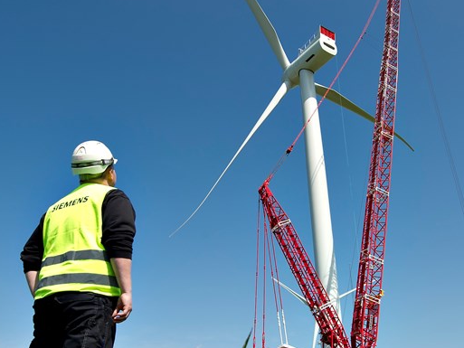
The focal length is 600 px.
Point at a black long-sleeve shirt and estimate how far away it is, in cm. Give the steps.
Location: (108, 231)
Edge pixels: (20, 257), (133, 218)
Span in the image = sqrt((133 - 20)^2 + (257 - 218)^2) = 120 px
Actual span: about 79.3 cm
Depth = focal length * actual span / span in the image = 600 * 79.3 / 120 = 396.5 cm
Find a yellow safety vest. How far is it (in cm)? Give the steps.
Location: (76, 246)
Edge pixels: (72, 291), (80, 185)
Span in the image = sqrt((80 - 72)^2 + (291 - 185)^2) = 106 px
Actual span: about 70.2 cm
Depth = focal length * actual span / span in the image = 600 * 70.2 / 106 = 397.4 cm
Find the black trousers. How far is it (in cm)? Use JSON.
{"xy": [74, 342], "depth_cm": 370.7}
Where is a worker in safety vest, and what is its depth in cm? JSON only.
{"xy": [80, 276], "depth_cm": 386.8}
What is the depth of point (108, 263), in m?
3.98
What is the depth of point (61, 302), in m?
3.82
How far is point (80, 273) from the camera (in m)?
3.88
